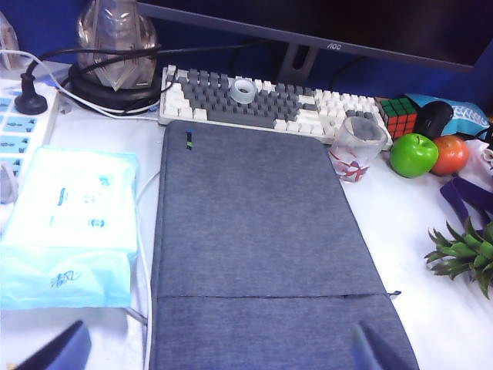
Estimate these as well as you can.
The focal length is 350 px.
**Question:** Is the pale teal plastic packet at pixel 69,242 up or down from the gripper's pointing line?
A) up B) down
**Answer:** B

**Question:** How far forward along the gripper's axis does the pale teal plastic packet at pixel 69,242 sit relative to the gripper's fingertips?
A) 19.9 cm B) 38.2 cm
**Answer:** A

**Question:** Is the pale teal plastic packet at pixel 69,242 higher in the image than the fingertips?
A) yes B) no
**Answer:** A

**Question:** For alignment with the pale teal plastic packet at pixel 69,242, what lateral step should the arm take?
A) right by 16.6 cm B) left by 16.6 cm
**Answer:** B

